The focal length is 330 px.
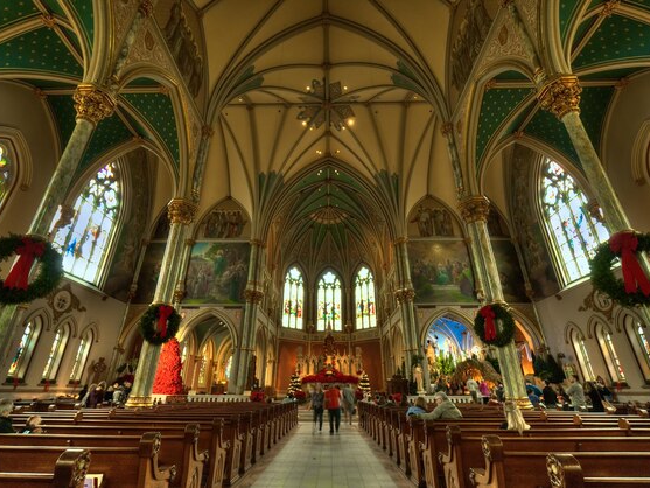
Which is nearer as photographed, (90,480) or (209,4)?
(90,480)

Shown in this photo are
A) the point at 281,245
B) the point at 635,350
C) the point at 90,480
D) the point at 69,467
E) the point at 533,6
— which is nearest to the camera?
the point at 69,467

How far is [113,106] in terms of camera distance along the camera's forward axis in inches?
310

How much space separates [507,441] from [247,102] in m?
19.8

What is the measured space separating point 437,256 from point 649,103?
11.9 meters

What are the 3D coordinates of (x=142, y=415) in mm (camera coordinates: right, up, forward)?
(-3139, -2953, 5839)

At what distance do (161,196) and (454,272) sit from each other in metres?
19.0

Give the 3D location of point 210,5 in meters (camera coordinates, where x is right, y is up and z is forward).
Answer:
(-4.20, 8.80, 12.41)

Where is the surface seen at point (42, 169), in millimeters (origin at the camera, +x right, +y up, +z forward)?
(-11492, 3023, 13853)

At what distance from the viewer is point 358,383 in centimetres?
2403

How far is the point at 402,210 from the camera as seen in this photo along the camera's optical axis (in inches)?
830

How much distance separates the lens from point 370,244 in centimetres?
3087

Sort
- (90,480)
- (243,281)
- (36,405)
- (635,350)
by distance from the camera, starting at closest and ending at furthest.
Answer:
(90,480) < (36,405) < (635,350) < (243,281)

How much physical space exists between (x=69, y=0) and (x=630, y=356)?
21869 millimetres

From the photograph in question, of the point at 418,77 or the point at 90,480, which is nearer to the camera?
the point at 90,480

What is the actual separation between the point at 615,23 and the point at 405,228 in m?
13.0

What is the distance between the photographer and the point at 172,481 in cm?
339

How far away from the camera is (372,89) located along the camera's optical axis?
1773 centimetres

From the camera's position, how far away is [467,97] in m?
11.9

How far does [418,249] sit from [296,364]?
598 inches

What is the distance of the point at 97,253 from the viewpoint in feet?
58.3

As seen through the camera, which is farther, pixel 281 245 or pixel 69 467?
pixel 281 245

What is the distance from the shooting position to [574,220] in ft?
52.2
